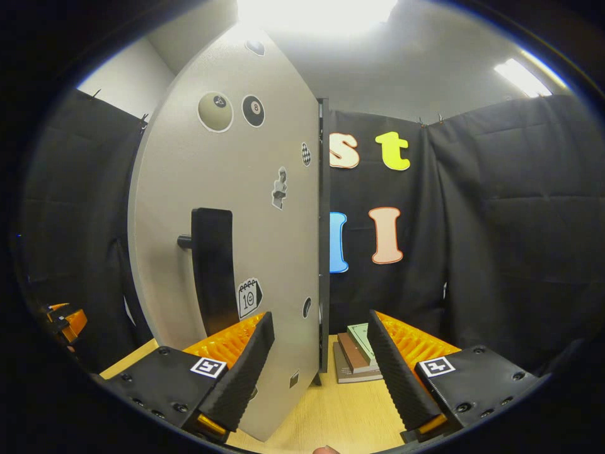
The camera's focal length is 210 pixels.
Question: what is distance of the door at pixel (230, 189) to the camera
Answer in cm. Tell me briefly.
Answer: 19.4 cm, roughly.

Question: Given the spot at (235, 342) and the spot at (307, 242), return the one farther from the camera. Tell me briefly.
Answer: the spot at (307, 242)

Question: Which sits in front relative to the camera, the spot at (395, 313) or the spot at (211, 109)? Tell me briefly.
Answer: The spot at (211, 109) is the nearer one.

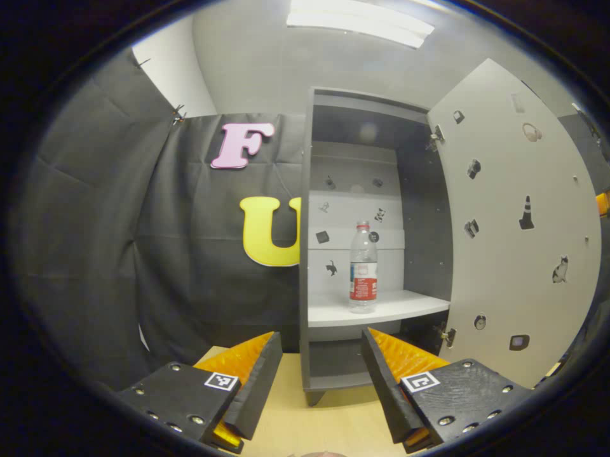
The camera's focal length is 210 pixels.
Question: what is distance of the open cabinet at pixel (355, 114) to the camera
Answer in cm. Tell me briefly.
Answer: 47.8 cm, roughly.

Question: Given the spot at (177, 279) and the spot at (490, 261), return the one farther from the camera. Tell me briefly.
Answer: the spot at (177, 279)

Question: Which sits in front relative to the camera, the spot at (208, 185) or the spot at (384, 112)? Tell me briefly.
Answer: The spot at (384, 112) is the nearer one.

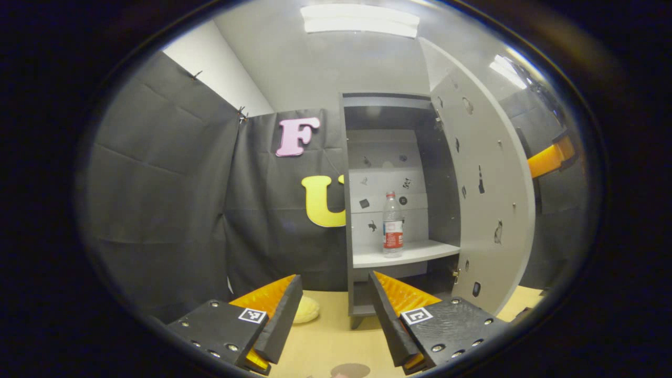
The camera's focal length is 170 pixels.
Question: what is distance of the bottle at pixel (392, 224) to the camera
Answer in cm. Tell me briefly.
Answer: 47.5 cm, roughly.

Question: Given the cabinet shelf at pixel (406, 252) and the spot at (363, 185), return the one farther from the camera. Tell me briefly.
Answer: the spot at (363, 185)

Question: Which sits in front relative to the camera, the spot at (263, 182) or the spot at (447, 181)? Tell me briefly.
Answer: The spot at (447, 181) is the nearer one.

